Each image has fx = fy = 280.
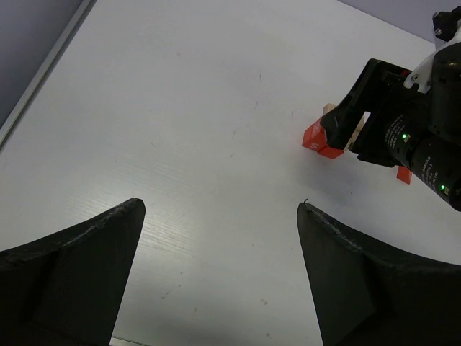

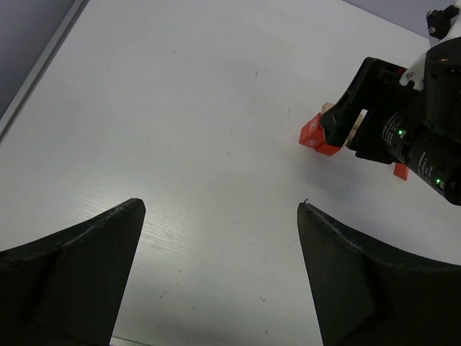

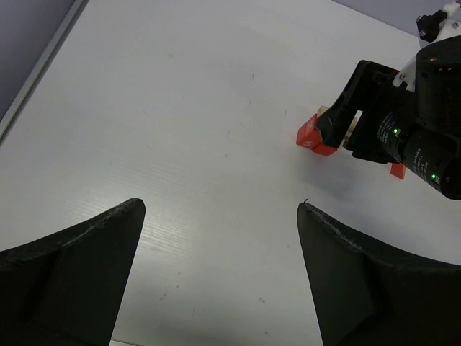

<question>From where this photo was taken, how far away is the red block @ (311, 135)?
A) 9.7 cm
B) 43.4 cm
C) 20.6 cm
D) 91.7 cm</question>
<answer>B) 43.4 cm</answer>
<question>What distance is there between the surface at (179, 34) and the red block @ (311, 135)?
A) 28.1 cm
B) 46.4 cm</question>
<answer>A) 28.1 cm</answer>
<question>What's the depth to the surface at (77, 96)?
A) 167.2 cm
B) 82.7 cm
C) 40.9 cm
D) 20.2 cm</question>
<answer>C) 40.9 cm</answer>
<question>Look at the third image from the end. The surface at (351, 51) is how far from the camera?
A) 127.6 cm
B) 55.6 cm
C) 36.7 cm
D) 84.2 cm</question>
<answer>B) 55.6 cm</answer>
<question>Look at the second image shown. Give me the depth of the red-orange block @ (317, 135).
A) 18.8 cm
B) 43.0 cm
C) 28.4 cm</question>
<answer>B) 43.0 cm</answer>
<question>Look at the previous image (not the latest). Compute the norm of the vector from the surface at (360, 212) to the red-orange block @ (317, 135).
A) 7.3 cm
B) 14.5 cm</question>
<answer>B) 14.5 cm</answer>
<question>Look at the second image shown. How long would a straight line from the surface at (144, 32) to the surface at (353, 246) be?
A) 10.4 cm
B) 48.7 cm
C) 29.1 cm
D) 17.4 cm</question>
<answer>B) 48.7 cm</answer>
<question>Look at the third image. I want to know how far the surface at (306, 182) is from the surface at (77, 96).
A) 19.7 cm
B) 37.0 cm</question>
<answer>B) 37.0 cm</answer>
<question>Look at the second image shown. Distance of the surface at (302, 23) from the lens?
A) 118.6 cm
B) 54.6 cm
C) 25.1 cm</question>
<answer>B) 54.6 cm</answer>
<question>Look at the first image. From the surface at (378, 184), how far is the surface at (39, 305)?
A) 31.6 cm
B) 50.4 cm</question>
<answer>B) 50.4 cm</answer>
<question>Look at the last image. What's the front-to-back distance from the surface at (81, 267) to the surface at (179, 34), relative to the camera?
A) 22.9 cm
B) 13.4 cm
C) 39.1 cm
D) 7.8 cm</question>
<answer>C) 39.1 cm</answer>
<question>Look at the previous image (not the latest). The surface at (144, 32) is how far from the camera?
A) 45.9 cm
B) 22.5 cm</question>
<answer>A) 45.9 cm</answer>
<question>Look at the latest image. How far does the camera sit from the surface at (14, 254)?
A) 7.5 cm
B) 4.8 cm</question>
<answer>A) 7.5 cm</answer>
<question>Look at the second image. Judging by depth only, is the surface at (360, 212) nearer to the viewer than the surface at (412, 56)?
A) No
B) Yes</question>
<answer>B) Yes</answer>
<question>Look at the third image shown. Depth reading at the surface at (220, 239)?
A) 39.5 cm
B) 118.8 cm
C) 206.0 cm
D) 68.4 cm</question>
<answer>A) 39.5 cm</answer>
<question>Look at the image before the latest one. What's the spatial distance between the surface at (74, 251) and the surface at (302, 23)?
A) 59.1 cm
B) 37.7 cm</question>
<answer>A) 59.1 cm</answer>
